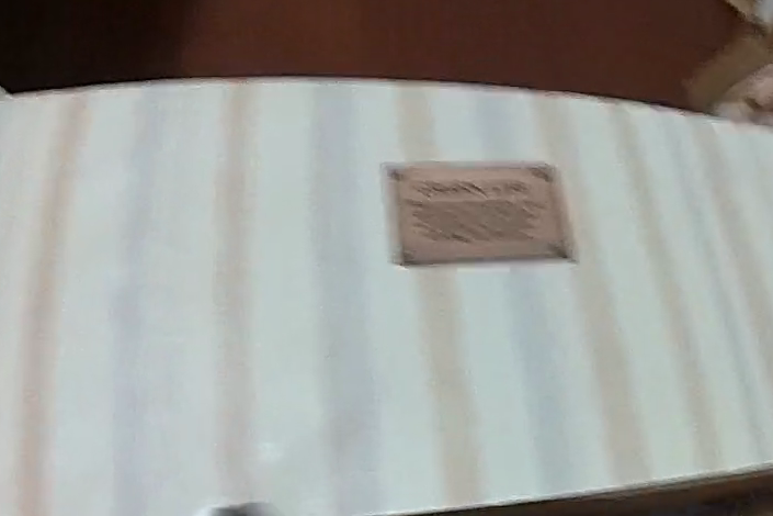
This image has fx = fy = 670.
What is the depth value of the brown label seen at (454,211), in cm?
Roughly 27.9 centimeters
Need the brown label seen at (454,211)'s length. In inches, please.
Roughly 2.9 inches
